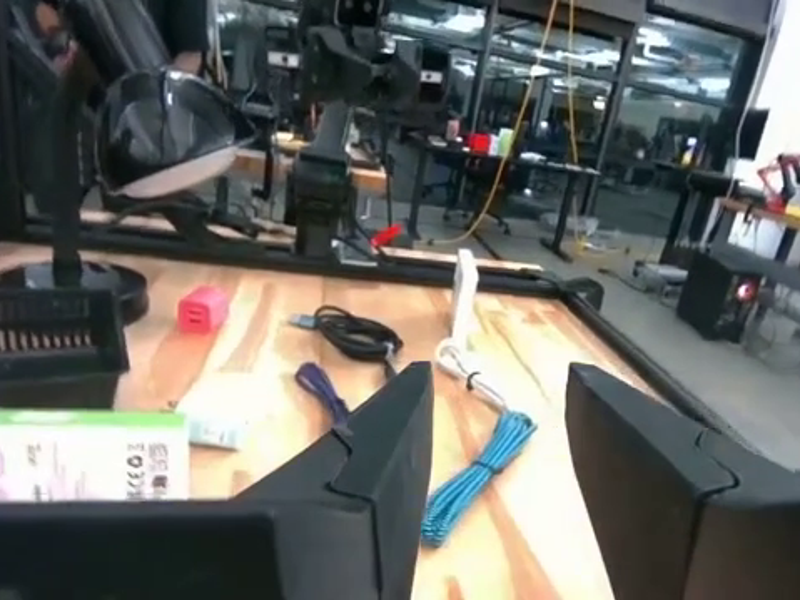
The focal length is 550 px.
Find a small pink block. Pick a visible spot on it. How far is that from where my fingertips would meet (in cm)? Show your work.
Where the fingertips would meet: at (510, 389), depth ≈ 10.9 cm
Small pink block: at (206, 303), depth ≈ 50.2 cm
Forward = object depth - fingertip depth = 50.2 - 10.9 = 39.3 cm
Right of the fingertips ≈ -24.3 cm
Down from the fingertips ≈ -1.2 cm
Total distance = √(forward² + right² + down²) = √(39.3² + (-24.3)² + (-1.2)²) = 46.2 cm
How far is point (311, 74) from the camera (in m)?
0.47
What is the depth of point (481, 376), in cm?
50.2
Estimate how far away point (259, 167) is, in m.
1.56
